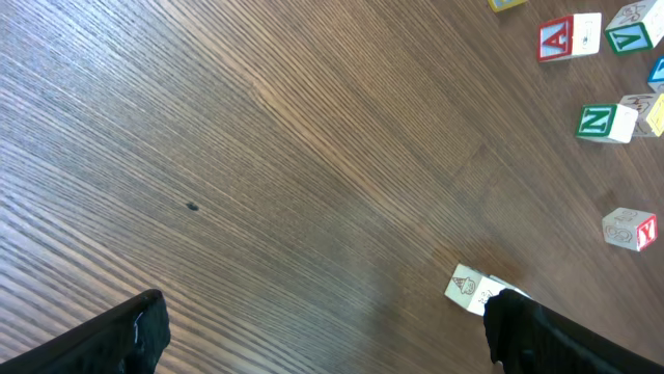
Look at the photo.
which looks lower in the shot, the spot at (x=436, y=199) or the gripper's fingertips The gripper's fingertips.
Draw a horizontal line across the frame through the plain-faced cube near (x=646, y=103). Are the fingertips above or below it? Below.
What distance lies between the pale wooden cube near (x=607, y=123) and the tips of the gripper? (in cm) ~32.2 cm.
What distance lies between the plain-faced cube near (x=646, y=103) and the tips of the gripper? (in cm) ~37.5 cm.
